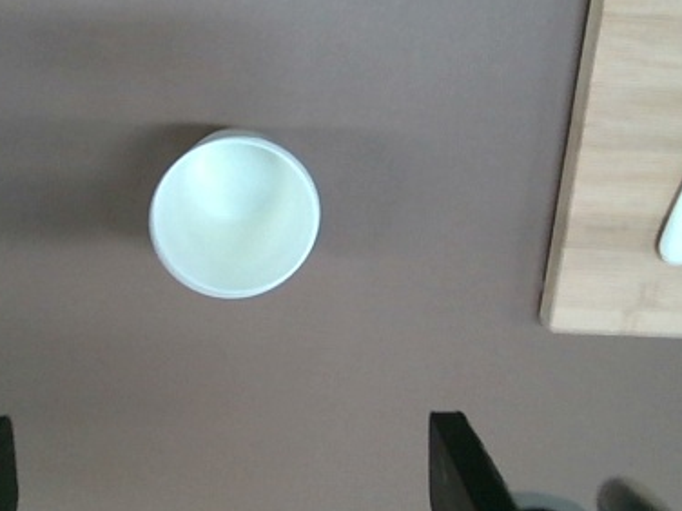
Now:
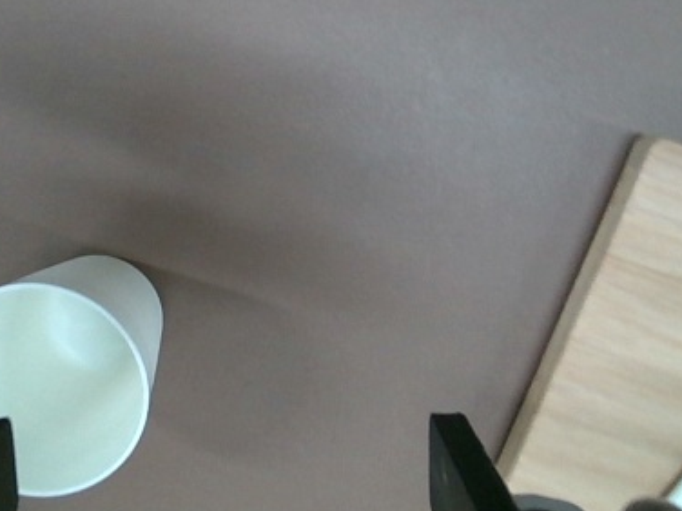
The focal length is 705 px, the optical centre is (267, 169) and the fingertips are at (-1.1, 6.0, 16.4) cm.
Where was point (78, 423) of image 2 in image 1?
[255, 248]
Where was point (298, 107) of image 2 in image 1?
out of view
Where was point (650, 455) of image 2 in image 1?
[668, 154]
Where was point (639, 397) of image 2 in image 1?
[650, 114]
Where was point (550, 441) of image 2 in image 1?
[594, 166]
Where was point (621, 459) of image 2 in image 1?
[647, 163]
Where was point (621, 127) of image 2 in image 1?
out of view
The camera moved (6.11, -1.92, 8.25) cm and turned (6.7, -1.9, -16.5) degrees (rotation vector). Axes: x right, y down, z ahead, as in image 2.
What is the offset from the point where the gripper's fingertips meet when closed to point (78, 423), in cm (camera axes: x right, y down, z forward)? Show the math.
Match in image 1: (255, 248)
Lens distortion: small
With the camera's turn undone = (255, 248) rotated by (-6.7, 1.9, 16.5) degrees = (244, 328)
Parallax in x = 244 - 78 = 166 px
Pixels from centre = 244 - 267 = -23 px
Depth = (focal length * move right - pixels from centre * move ahead) / parallax = (705 * 6.11 - (-23) * 8.25) / 166 = (4307.55 - (-189.75)) / 166 = 4497.3 / 166 = 27.1 cm
Right of the camera = (x - centre x) * depth / focal length = (78 - 267) * 27.1 / 705 = -7.3 cm
Down from the camera = (y - centre y) * depth / focal length = (423 - 169) * 27.1 / 705 = 9.8 cm
From the fingertips = (right, down, depth) - fingertips = (-7.3, 9.8, 27.1) - (-1.1, 6.0, 16.4) = (-6.2, 3.8, 10.7) cm
Is that point where the fingertips would close? no
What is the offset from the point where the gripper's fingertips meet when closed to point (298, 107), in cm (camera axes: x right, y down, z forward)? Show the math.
Match in image 1: out of view, so can't triangulate
Depth by eye ~ 29.8 cm
Right of the camera = (x - centre x) * depth / focal length = (298 - 267) * 29.8 / 705 = 1.3 cm
Down from the camera = (y - centre y) * depth / focal length = (107 - 169) * 29.8 / 705 = -2.6 cm
From the fingertips = (right, down, depth) - fingertips = (1.3, -2.6, 29.8) - (-1.1, 6.0, 16.4) = (2.4, -8.6, 13.4) cm
Is that point where the fingertips would close? no
